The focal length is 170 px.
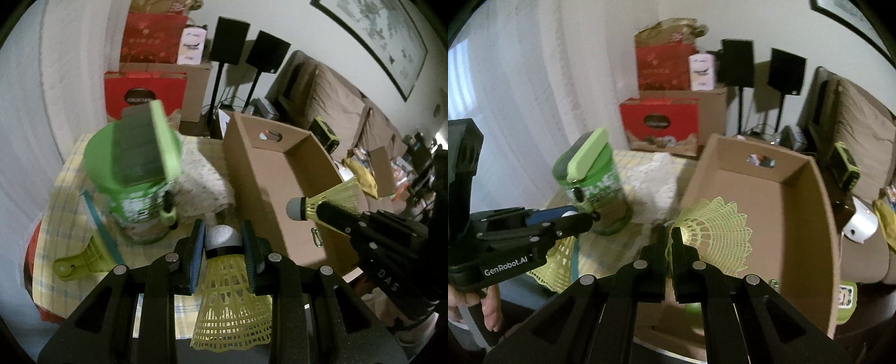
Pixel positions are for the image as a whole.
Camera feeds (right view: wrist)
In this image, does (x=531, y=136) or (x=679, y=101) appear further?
(x=679, y=101)

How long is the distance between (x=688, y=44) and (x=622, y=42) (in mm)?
263

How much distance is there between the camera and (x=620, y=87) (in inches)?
24.81

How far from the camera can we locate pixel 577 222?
141mm

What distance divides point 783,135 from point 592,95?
42.16 inches

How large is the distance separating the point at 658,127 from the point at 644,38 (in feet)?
1.384

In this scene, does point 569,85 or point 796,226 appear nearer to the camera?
point 796,226

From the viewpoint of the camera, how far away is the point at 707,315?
0.048 metres

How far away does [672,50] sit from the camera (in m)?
0.528

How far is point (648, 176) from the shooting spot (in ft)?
1.275

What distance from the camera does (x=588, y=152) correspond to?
8.03 inches

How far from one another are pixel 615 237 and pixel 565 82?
42.7 cm

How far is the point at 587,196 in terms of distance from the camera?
0.229 meters

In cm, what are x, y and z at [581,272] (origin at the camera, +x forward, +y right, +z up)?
(24.7, -14.9, -15.0)

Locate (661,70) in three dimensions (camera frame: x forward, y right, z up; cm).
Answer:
(60.0, -2.5, 48.0)

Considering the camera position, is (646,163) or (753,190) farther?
(646,163)

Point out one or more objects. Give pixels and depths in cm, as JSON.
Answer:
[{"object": "open cardboard box", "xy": [809, 224], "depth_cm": 22.5}]

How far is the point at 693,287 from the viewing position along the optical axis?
0.226 feet
